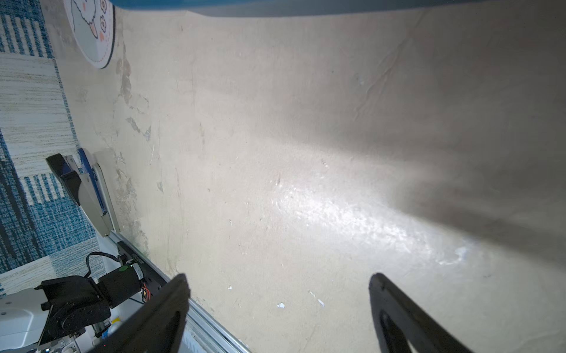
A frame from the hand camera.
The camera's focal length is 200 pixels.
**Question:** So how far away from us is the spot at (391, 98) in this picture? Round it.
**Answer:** roughly 11 centimeters

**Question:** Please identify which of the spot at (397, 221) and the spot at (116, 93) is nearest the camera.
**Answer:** the spot at (397, 221)

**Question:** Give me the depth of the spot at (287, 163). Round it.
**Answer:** roughly 16 centimeters

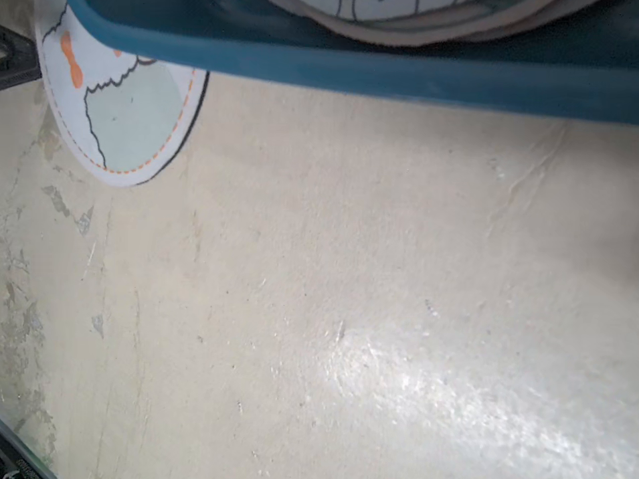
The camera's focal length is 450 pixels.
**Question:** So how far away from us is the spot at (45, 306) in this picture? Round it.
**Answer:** roughly 38 centimeters

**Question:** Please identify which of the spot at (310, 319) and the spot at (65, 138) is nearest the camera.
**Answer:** the spot at (310, 319)

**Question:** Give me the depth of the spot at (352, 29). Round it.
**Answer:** roughly 17 centimeters

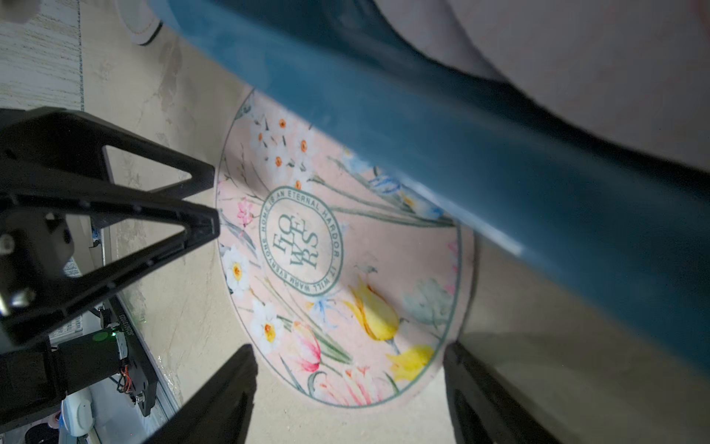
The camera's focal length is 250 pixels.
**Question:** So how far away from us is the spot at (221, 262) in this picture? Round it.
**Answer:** roughly 20 centimeters

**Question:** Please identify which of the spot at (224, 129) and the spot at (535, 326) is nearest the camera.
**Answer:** the spot at (535, 326)

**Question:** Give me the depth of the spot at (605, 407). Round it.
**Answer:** roughly 7 centimeters

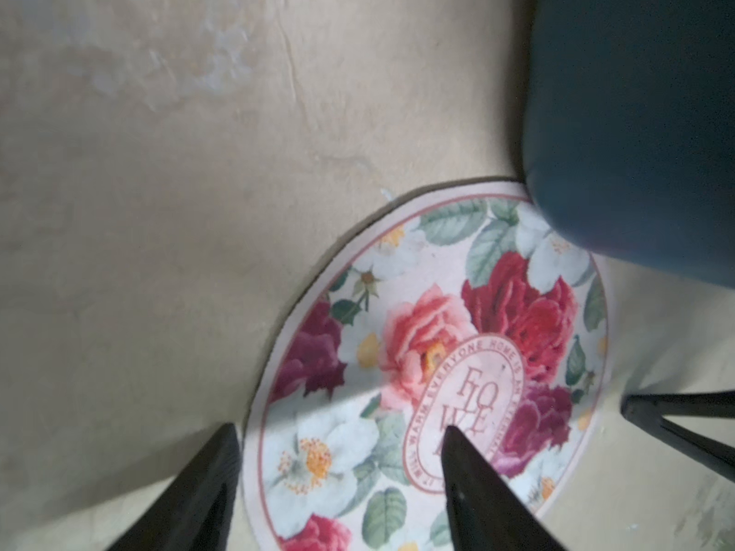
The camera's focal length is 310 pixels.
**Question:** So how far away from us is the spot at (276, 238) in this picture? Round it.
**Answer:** roughly 8 centimeters

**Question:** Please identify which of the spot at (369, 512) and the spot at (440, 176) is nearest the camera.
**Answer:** the spot at (440, 176)

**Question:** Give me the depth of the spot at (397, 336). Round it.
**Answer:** roughly 10 centimeters

